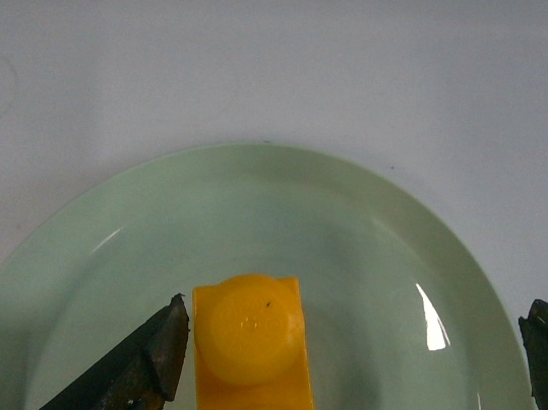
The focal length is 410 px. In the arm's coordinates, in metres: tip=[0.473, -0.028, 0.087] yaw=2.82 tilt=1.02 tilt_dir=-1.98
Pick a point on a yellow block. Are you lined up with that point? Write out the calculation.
Yellow block: pixel (252, 373)
Going straight down, the gripper lands at: (327, 362)
Offset right in the image ≈ -0.024 m
Offset up in the image ≈ -0.011 m
Image right, in the arm's axes = (cos(yaw), sin(yaw)) = (cos(2.82), sin(2.82)) = (-0.949, 0.316)
Image up, in the arm's axes = (-sin(yaw), cos(yaw)) = (-0.316, -0.949)
Move = offset right · image right + offset up · image up = -0.024 · (-0.949, 0.316) + (-0.011) · (-0.316, -0.949) = (0.026, 0.003) m
New position = tip + move = (0.473, -0.028) + (0.026, 0.003) = (0.499, -0.025) m
Distance to move = √(0.026² + 0.003²) = 0.026 m
Lined up (within 0.02 m)? 0.026 ≥ 0.02, so no
